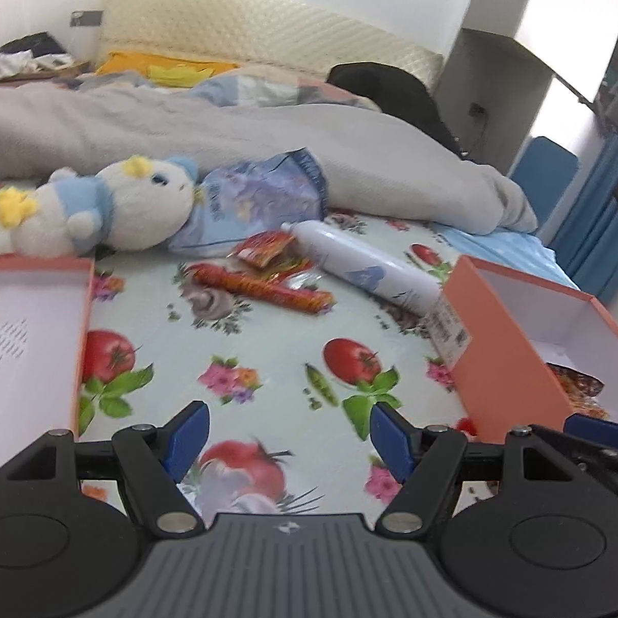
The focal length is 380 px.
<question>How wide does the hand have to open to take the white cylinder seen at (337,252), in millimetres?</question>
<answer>58 mm wide.</answer>
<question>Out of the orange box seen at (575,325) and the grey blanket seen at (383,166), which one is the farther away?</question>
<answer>The grey blanket, it's more distant.</answer>
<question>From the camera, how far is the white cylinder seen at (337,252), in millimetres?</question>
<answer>Depth: 499 mm.</answer>
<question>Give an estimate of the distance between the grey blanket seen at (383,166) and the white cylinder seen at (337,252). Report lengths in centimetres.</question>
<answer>About 36.8 cm.</answer>
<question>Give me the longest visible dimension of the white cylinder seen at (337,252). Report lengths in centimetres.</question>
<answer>Best guess, 23.5 cm.</answer>
